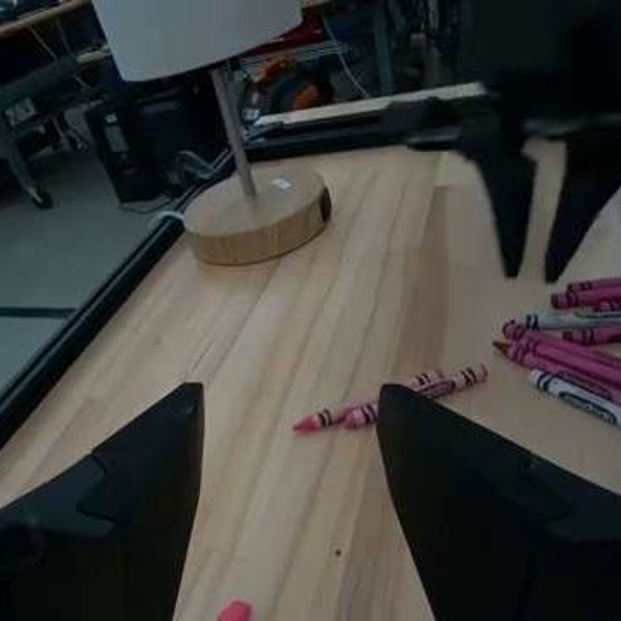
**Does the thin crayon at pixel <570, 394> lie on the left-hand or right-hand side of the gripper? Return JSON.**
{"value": "right"}

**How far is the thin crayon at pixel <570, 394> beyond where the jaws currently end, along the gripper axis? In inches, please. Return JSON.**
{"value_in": 6.2}

